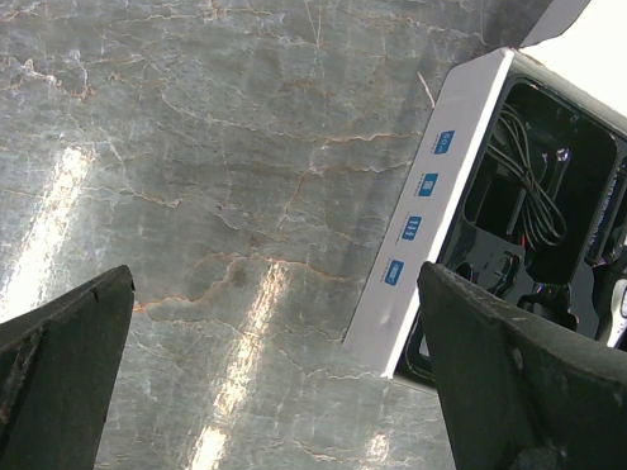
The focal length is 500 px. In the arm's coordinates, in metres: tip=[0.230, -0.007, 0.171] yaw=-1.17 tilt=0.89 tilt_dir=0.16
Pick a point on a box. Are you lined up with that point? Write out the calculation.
Box: pixel (601, 47)
Spot straight below the gripper: (203, 236)
Error right in the image ~ 0.212 m
Error up in the image ~ 0.108 m
Image right, in the arm's axes = (cos(yaw), sin(yaw)) = (cos(-1.17), sin(-1.17)) = (0.390, -0.921)
Image up, in the arm's axes = (-sin(yaw), cos(yaw)) = (0.921, 0.390)
Move = error right * image right + error up * image up = 0.212 * (0.390, -0.921) + 0.108 * (0.921, 0.390) = (0.182, -0.153) m
Target = tip + move = (0.230, -0.007) + (0.182, -0.153) = (0.412, -0.160) m
Length of the move = sqrt(0.182**2 + (-0.153)**2) = 0.238 m
Lined up (within 0.02 m)? 0.238 >= 0.02, so no
